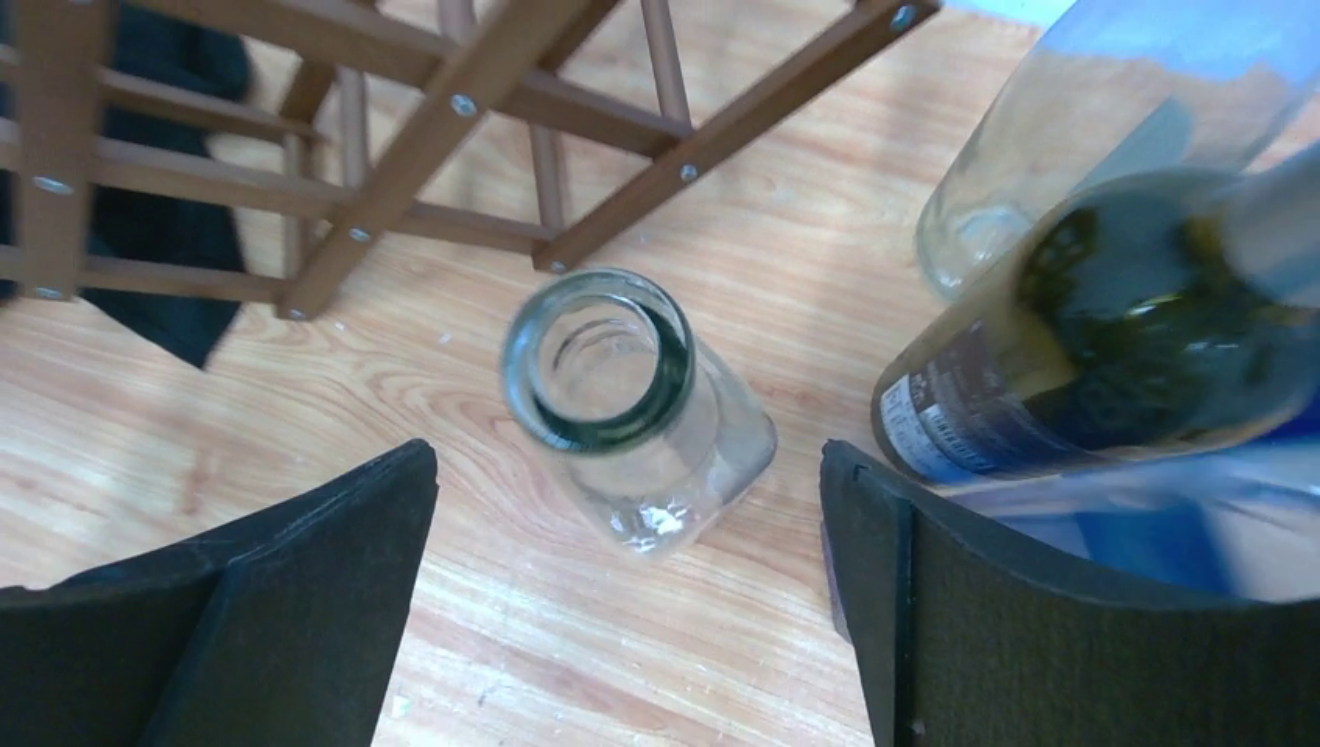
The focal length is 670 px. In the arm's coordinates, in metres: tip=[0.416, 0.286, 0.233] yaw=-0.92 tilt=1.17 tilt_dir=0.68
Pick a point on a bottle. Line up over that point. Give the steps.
Bottle: at (1124, 349)
Going straight down, the gripper lands at: (677, 526)
Gap right in the image ≈ 0.113 m
Gap up in the image ≈ 0.023 m
Image right, in the arm's axes = (cos(yaw), sin(yaw)) = (cos(-0.92), sin(-0.92)) = (0.606, -0.796)
Image up, in the arm's axes = (-sin(yaw), cos(yaw)) = (0.796, 0.606)
Move = gap right · image right + gap up · image up = 0.113 · (0.606, -0.796) + 0.023 · (0.796, 0.606) = (0.087, -0.076) m
Target = tip + move = (0.416, 0.286) + (0.087, -0.076) = (0.503, 0.210) m
Distance to move = √(0.087² + (-0.076)²) = 0.116 m
Lined up before the move (within 0.02 m)? 0.116 ≥ 0.02, so no
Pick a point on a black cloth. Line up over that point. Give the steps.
Black cloth: at (153, 229)
Going straight down, the gripper lands at: (677, 526)
Gap right in the image ≈ -0.311 m
Gap up in the image ≈ 0.174 m
Image right, in the arm's axes = (cos(yaw), sin(yaw)) = (cos(-0.92), sin(-0.92)) = (0.606, -0.796)
Image up, in the arm's axes = (-sin(yaw), cos(yaw)) = (0.796, 0.606)
Move = gap right · image right + gap up · image up = -0.311 · (0.606, -0.796) + 0.174 · (0.796, 0.606) = (-0.050, 0.353) m
Target = tip + move = (0.416, 0.286) + (-0.050, 0.353) = (0.366, 0.639) m
Distance to move = √((-0.050)² + 0.353²) = 0.357 m
Lined up before the move (within 0.02 m)? 0.357 ≥ 0.02, so no
